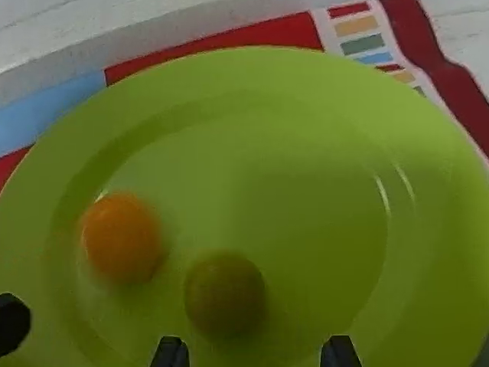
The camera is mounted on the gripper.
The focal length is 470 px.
Find the true width of the yellow-green fruit at (223,289). Give it in meters.
Answer:
0.029 m
what is distance of the green plate at (300,161) to the camera
Give it in meters.
Answer:
0.212 m
Quick one: depth of the yellow-green fruit at (223,289)? Give it in meters.
Answer:
0.162 m
